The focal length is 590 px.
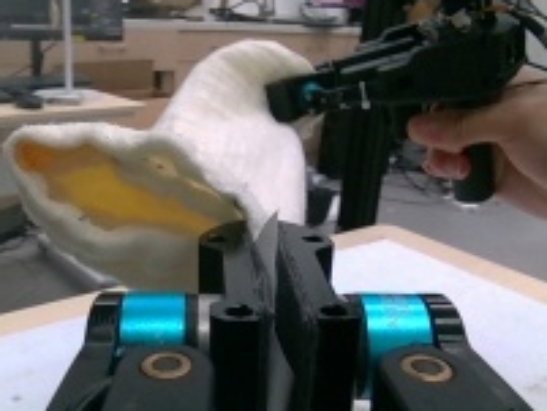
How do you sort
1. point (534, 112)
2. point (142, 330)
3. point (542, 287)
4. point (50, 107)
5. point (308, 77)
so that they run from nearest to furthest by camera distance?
point (142, 330)
point (534, 112)
point (308, 77)
point (542, 287)
point (50, 107)

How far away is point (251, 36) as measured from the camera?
319.5 cm

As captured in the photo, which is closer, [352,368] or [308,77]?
[352,368]

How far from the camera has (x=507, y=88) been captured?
339mm

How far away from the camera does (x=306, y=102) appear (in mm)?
347

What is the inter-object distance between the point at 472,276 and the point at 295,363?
655mm

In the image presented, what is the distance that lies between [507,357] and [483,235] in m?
2.51

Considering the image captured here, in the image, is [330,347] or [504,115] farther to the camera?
[504,115]

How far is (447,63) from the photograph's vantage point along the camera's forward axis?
323 millimetres

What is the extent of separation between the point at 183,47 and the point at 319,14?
126.7 cm

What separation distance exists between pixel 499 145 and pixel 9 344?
1.318 feet

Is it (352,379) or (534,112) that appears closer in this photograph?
(352,379)

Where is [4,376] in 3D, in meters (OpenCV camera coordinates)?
(-0.210, 0.134, 0.430)

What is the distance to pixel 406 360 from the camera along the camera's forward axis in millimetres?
74

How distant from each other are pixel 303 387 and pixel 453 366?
2.2 cm

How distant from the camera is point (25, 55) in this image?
6.839ft

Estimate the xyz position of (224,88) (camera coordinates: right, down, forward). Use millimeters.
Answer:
(-28, -66, 336)

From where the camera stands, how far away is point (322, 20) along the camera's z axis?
3.68 meters

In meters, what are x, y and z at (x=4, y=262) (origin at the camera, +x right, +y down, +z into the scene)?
(-1.026, 0.216, 2.130)

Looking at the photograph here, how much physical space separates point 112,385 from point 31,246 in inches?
95.73

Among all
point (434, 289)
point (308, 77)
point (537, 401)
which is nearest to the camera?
point (308, 77)

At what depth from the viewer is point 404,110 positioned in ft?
1.14

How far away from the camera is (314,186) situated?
107.52 inches
